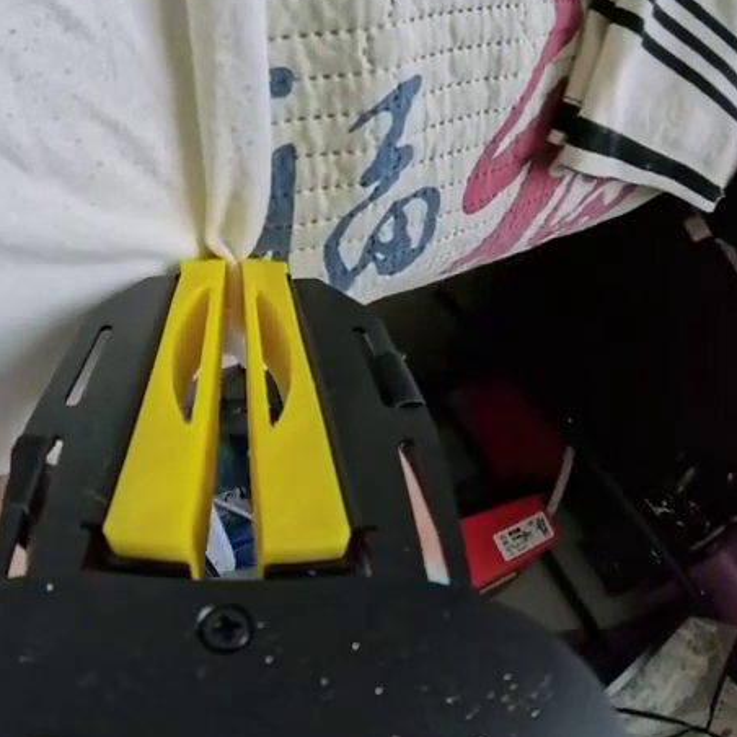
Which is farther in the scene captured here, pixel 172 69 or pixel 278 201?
pixel 278 201

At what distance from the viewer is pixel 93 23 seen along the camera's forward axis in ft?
0.23

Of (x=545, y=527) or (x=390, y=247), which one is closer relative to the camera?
(x=390, y=247)

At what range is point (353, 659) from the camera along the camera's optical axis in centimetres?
5.1

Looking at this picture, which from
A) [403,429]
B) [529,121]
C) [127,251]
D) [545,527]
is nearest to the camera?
[403,429]

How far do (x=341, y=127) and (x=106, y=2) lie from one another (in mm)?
80

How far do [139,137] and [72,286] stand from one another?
0.05m

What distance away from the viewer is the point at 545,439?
92.3cm

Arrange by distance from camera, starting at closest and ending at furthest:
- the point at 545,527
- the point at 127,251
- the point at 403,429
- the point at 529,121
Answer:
the point at 403,429 < the point at 127,251 < the point at 529,121 < the point at 545,527

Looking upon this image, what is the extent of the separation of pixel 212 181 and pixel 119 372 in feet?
0.22

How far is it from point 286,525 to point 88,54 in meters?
0.11

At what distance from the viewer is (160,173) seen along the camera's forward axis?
0.352ft

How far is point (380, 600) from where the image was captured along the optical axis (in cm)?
5.6

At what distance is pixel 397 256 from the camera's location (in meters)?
0.19

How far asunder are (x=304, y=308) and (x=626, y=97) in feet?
0.65

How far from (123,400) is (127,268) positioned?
6.1 cm

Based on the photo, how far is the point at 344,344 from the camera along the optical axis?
3.73 inches

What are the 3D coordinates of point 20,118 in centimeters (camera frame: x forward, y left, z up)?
(7.1, 7.6, 5.5)

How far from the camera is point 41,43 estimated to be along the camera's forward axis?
0.209 feet

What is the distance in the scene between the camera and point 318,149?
0.439ft

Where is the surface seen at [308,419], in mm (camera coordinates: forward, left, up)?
(80, 10, -9)

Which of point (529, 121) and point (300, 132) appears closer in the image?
point (300, 132)

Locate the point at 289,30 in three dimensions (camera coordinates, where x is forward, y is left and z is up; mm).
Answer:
(102, 17, 92)
